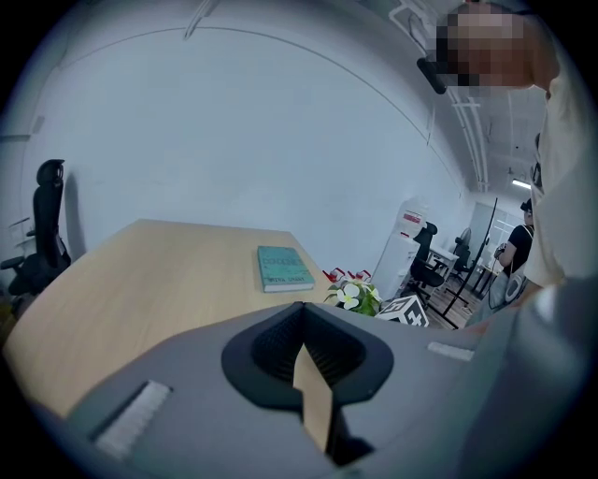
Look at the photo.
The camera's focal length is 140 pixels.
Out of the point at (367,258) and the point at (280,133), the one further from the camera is the point at (367,258).
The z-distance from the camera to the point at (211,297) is 32 cm.
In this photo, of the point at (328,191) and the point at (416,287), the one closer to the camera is the point at (328,191).
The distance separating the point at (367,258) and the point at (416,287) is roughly 109 cm.
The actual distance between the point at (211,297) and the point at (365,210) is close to 124 cm.
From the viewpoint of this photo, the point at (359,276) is 109 cm away.
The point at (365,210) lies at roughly 117 cm from the camera.
